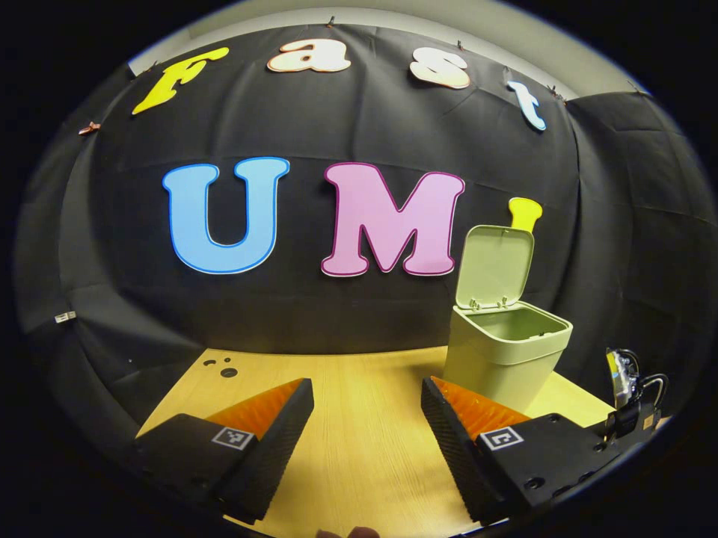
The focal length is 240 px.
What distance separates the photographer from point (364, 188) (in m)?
0.518

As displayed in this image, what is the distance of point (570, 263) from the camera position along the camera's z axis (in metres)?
0.716

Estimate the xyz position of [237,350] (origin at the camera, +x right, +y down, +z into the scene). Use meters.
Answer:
(-0.353, 0.264, 0.590)

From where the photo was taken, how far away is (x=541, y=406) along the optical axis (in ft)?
1.187

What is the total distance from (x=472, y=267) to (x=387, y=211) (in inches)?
9.53

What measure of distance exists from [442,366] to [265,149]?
31.05 inches

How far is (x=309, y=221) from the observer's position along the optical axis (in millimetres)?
519

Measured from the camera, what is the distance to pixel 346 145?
0.483m

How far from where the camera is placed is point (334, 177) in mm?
498

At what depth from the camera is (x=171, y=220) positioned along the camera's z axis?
1.427ft

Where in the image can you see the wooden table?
[364,462]

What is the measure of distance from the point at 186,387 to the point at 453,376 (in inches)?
25.69

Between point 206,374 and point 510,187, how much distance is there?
107.4cm

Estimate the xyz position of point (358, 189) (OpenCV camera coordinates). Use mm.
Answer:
(-2, -206, 516)

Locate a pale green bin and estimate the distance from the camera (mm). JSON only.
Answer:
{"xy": [504, 352], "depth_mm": 282}

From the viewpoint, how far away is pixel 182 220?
17.41 inches

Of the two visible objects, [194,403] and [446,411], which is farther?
[194,403]

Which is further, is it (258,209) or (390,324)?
(390,324)

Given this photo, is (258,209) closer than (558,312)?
Yes
